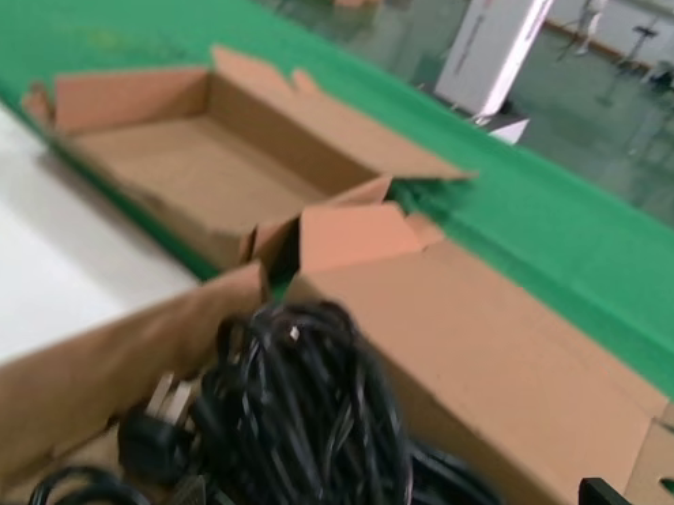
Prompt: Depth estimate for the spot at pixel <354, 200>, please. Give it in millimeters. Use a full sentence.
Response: The depth of the spot at pixel <354, 200> is 448 millimeters.

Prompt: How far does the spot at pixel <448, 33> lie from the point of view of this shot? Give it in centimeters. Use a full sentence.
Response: Measured from the camera, the spot at pixel <448, 33> is 494.5 centimeters away.

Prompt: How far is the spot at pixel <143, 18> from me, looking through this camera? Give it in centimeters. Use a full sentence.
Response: Relative to the camera, the spot at pixel <143, 18> sits at a depth of 79.0 centimeters.

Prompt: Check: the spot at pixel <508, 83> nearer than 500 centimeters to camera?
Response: yes

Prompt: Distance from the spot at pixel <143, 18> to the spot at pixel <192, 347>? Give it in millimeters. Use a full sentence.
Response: The distance of the spot at pixel <192, 347> from the spot at pixel <143, 18> is about 652 millimeters.

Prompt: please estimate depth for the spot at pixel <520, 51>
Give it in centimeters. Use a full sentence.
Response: The spot at pixel <520, 51> appears at a camera distance of 242.5 centimeters.

